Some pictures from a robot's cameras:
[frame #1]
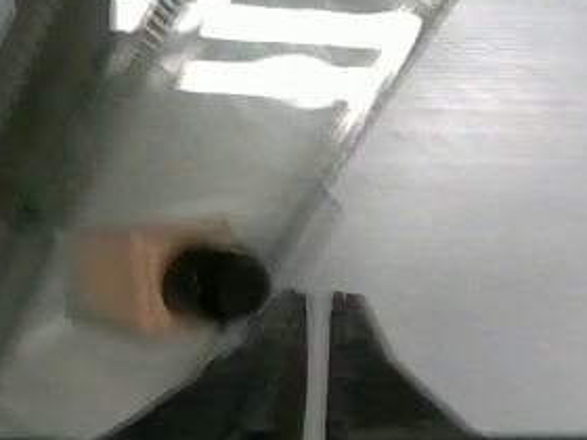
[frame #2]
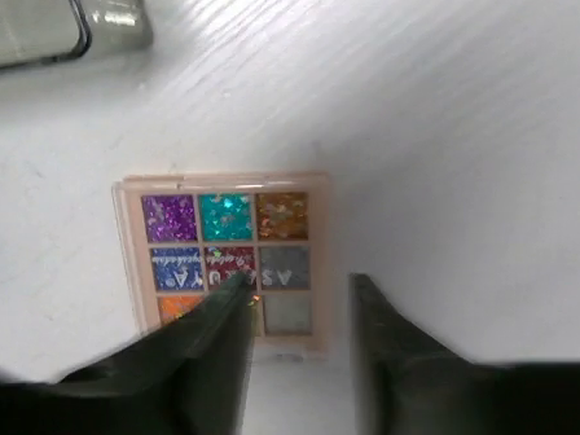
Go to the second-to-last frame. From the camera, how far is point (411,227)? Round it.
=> About 35 centimeters
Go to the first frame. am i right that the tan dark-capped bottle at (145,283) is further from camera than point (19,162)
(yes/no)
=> No
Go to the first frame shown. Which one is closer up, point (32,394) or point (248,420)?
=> Point (248,420)
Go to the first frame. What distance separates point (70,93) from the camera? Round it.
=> About 36 centimeters
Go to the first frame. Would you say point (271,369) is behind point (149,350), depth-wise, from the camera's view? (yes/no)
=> No
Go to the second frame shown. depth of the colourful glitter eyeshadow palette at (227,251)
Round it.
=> About 18 centimeters
